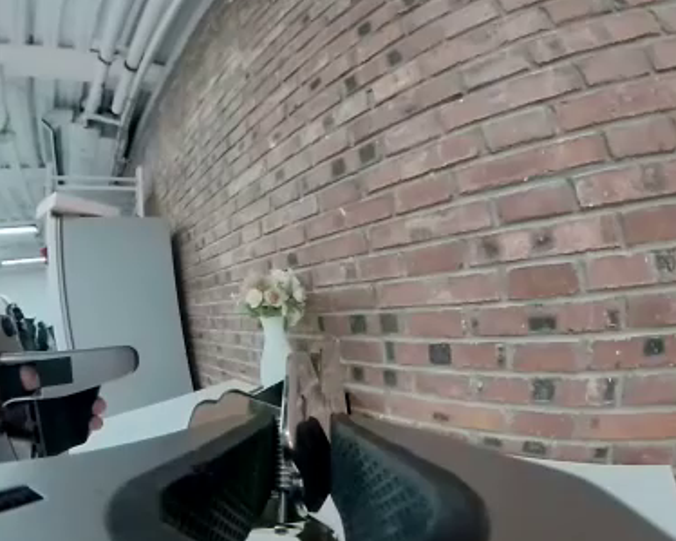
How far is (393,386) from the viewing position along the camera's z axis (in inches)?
22.49

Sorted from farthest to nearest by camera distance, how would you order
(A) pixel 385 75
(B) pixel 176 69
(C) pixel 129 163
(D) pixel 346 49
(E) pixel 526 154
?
(C) pixel 129 163 → (B) pixel 176 69 → (D) pixel 346 49 → (A) pixel 385 75 → (E) pixel 526 154

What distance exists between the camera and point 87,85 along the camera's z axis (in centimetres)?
157.7

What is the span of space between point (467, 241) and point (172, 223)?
1522 mm

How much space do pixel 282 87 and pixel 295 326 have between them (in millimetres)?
712

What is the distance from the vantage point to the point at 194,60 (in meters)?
1.162

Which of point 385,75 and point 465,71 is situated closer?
point 465,71

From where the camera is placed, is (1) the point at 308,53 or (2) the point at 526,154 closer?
(2) the point at 526,154

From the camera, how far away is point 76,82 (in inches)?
58.65

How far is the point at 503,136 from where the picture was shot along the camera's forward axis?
0.409m

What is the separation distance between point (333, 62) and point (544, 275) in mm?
663

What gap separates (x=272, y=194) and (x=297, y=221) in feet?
0.471

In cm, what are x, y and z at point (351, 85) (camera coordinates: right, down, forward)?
(4.1, -43.3, 58.4)

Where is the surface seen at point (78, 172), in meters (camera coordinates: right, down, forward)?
(-2.884, -1.154, 2.219)

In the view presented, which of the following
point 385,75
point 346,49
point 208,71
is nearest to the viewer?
point 385,75

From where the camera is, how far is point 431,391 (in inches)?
20.38

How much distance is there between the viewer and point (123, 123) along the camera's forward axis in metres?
1.761

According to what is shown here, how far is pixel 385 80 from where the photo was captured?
1.736 feet

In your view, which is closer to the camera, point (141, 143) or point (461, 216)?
point (461, 216)

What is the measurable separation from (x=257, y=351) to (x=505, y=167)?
873 mm

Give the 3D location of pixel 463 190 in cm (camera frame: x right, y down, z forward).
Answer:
(22.1, -13.9, 46.1)

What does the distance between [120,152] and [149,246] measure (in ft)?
6.369

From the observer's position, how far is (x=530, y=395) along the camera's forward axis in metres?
0.402
